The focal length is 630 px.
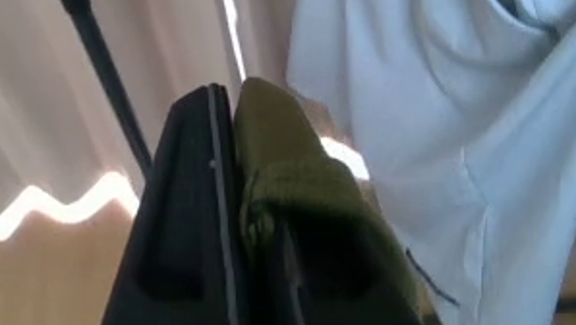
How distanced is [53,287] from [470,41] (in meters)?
0.96

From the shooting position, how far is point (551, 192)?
51.5 centimetres

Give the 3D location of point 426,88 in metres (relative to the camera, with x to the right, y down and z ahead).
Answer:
(0.132, -0.075, 0.647)

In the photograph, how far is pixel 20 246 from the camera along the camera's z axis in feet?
4.04

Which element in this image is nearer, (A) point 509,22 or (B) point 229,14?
(A) point 509,22

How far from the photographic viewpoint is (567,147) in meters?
0.48

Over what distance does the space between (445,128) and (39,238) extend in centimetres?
91.5

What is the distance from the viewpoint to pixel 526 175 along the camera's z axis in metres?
0.53

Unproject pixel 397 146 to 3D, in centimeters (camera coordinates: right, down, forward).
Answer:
(11.4, -1.9, 71.2)

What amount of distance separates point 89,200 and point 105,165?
0.484 ft

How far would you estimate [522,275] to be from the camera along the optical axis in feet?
1.93

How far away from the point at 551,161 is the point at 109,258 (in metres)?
0.92

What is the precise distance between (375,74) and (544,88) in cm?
28.4

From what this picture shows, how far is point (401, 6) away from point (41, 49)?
535mm

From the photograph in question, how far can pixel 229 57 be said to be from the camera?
0.95m

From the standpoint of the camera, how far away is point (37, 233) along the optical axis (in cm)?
124.3

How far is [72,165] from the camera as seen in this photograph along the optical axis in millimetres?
1135

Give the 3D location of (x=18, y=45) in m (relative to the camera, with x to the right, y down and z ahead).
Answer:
(-0.396, -0.172, 0.863)

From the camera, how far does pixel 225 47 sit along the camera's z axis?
93.0 centimetres
